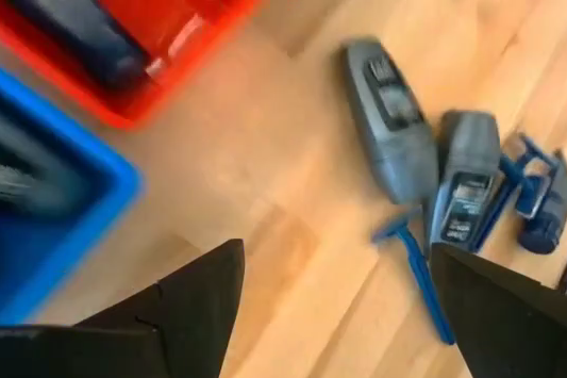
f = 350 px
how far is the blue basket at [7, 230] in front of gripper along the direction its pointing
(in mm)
Along the tool axis, the blue basket at [7, 230] sits beyond the tool tip by 41mm.
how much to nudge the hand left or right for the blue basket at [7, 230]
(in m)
For the fingers to line up with the blue basket at [7, 230], the hand should shift 0.144m to the left.
